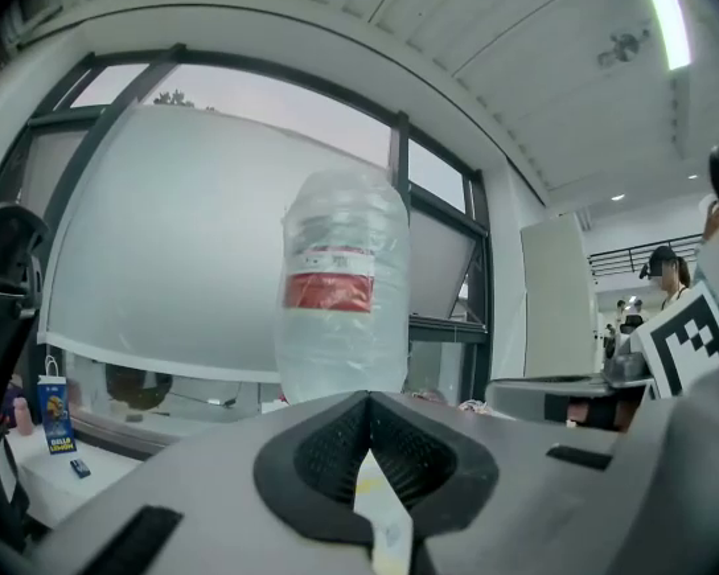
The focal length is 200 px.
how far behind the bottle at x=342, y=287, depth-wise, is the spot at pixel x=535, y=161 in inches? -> 47
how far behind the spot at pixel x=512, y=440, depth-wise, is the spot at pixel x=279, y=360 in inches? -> 11
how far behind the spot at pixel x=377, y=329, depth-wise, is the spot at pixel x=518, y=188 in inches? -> 43
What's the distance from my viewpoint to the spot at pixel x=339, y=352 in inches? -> 11
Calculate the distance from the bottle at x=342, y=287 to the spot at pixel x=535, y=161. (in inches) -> 103
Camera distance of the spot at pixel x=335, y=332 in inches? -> 11
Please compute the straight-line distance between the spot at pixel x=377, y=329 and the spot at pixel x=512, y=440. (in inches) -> 10
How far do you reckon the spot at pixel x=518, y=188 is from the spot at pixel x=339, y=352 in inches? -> 82
